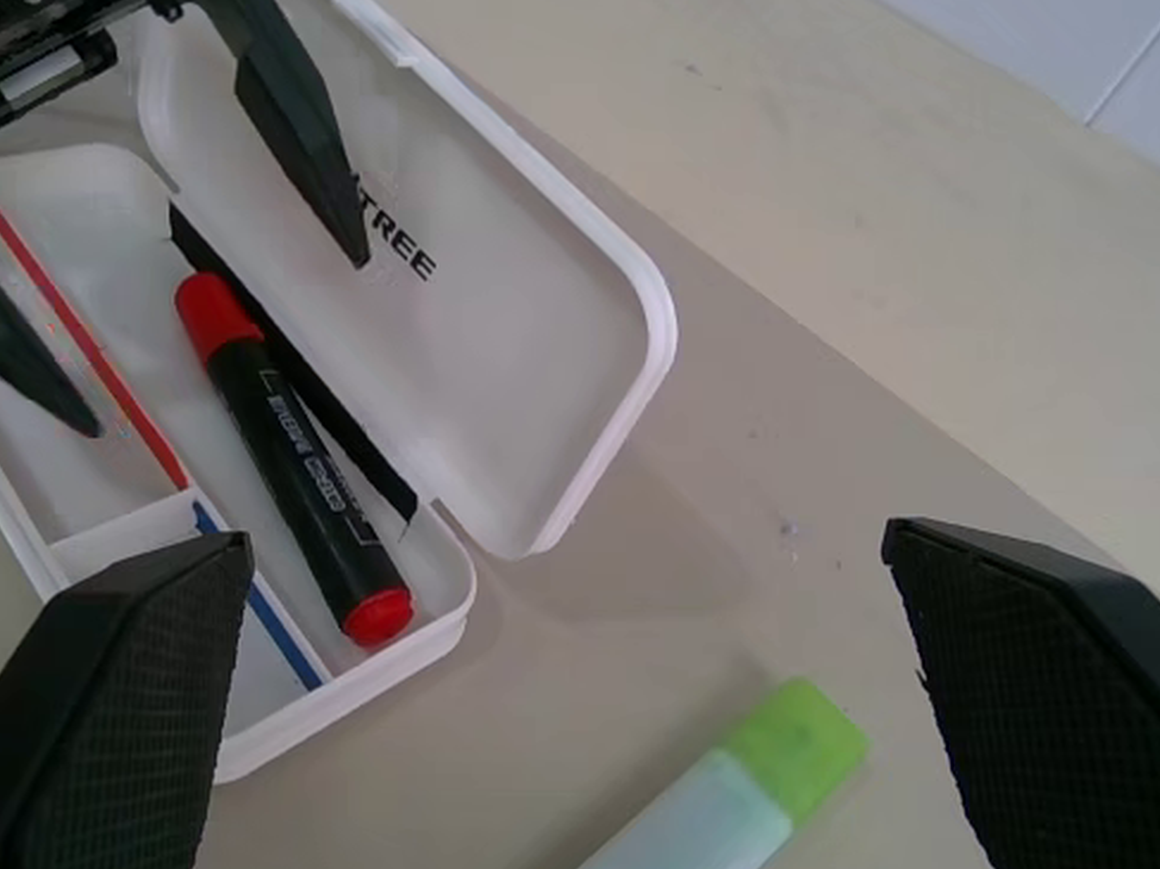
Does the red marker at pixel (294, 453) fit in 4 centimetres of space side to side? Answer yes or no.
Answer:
yes
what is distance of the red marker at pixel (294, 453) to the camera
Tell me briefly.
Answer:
The range from the camera to the red marker at pixel (294, 453) is 22.8 centimetres.
